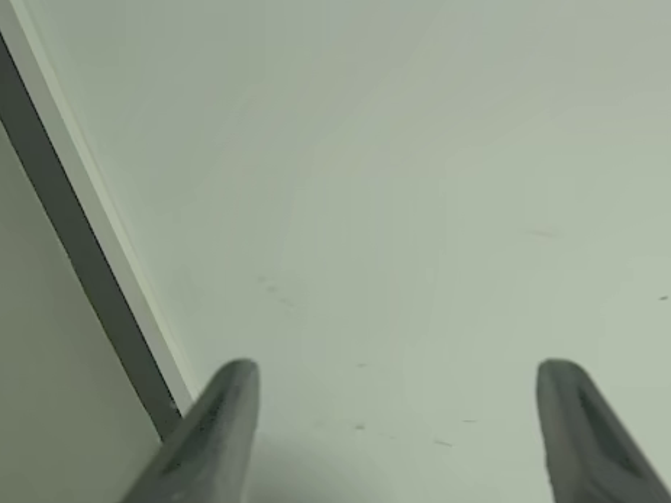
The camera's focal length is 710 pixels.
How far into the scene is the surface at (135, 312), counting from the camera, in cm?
77.3
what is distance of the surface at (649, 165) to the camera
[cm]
60.4
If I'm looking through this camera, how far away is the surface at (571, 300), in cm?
67.4
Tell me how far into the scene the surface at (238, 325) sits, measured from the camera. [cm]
76.5
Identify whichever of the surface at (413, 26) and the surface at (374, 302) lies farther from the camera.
surface at (374, 302)
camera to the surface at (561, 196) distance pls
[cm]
63.3
